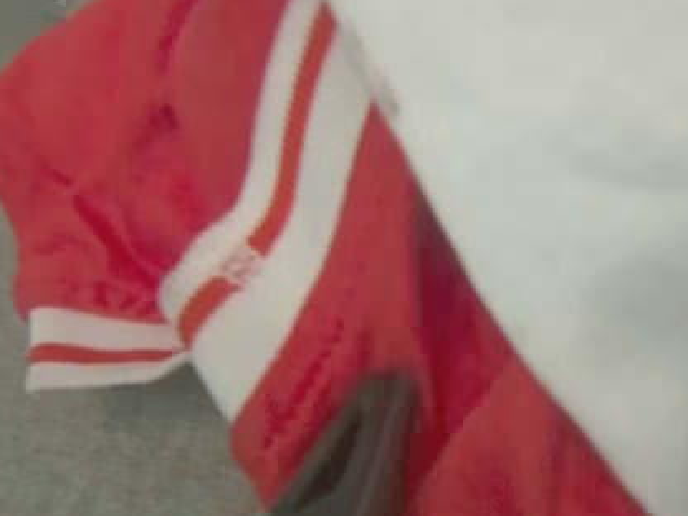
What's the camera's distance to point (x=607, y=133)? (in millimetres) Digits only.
92
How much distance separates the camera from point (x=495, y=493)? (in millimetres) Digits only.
96
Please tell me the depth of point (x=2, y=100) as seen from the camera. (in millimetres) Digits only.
160
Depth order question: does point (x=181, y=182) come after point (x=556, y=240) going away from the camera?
Yes.
